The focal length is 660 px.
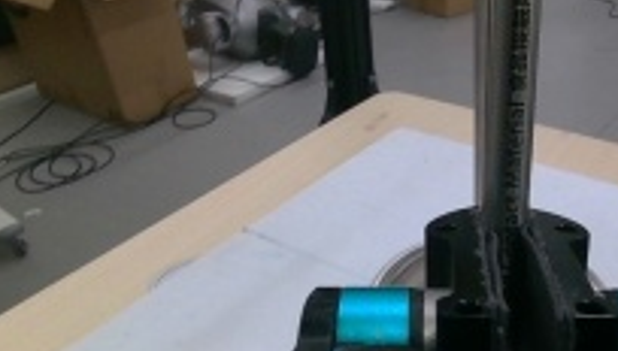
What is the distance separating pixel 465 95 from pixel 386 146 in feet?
5.795

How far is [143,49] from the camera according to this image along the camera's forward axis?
219.4 cm

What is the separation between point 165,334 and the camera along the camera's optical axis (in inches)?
15.98

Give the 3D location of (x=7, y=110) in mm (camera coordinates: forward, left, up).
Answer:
(2470, 995, 211)

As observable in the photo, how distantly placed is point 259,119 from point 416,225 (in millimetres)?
1781

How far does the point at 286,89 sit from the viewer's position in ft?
7.941

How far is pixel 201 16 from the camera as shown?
97.12 inches

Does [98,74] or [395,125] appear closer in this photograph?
[395,125]

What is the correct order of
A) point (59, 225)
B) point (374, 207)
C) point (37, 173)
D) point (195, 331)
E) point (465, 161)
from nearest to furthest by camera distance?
point (195, 331) → point (374, 207) → point (465, 161) → point (59, 225) → point (37, 173)

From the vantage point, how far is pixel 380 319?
82 millimetres

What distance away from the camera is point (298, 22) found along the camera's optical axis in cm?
248.7

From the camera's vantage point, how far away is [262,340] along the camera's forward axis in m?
0.389

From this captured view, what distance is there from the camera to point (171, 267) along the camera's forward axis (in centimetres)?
48.6

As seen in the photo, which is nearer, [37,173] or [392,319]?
[392,319]

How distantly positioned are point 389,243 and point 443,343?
0.377m

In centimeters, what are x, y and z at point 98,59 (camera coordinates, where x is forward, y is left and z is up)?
(212.9, 60.4, 33.9)

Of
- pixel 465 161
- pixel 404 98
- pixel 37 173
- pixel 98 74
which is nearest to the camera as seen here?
pixel 465 161

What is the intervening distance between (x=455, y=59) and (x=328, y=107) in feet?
4.132

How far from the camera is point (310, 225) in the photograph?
0.484 meters

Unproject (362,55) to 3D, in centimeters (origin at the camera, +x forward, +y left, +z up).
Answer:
(140.4, -11.7, 24.9)

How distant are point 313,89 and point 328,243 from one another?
197.1 cm

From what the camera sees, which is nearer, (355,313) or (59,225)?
(355,313)

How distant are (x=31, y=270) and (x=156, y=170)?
47.4 centimetres
